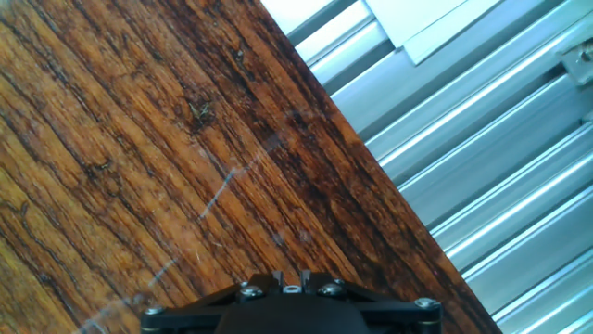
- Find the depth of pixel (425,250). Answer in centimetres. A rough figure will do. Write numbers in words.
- twenty-nine centimetres
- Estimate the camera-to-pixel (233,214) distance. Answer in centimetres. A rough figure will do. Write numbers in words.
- twenty-eight centimetres
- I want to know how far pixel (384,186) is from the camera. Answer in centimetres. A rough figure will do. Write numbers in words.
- twenty-eight centimetres
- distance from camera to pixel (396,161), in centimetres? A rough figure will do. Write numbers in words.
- twenty-eight centimetres
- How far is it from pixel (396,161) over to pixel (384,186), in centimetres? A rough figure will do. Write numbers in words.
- two centimetres
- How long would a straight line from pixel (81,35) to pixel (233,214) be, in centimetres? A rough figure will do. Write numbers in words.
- fifteen centimetres
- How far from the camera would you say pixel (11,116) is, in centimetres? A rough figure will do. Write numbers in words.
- twenty-seven centimetres
